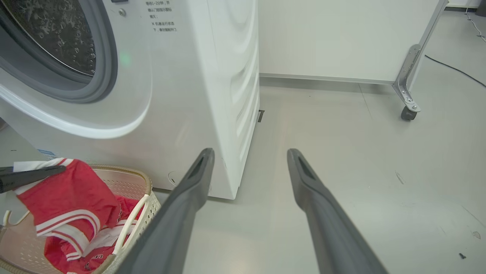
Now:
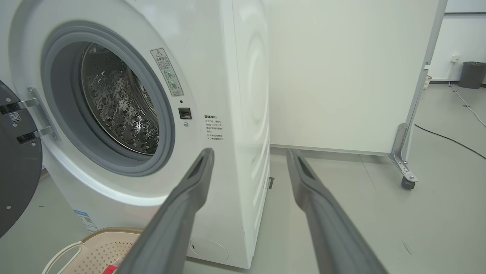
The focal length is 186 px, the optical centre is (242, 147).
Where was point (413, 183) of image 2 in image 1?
[414, 113]
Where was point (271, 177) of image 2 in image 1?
[260, 110]
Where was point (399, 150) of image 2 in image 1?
[404, 78]
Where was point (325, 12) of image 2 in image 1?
out of view
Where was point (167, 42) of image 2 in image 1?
out of view
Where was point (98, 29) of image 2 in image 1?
out of view
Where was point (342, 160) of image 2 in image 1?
[340, 91]
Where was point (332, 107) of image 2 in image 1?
[337, 20]
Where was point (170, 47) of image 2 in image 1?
out of view
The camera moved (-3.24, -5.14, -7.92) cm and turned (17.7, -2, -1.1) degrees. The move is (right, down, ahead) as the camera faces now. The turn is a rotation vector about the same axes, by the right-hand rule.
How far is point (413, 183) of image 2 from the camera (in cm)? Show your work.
Same point in image 1: (414, 113)
Lens distortion: too large to triangulate
Depth ~ 73.8 cm
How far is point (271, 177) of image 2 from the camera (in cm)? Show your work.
Same point in image 1: (260, 110)
Lens distortion: small
With the camera's turn undone = (260, 110) rotated by (-17.7, 2, 1.1) degrees = (267, 168)
Disparity in y = 168 - 177 = -9 px, too small to triangulate
Depth ~ 91.3 cm
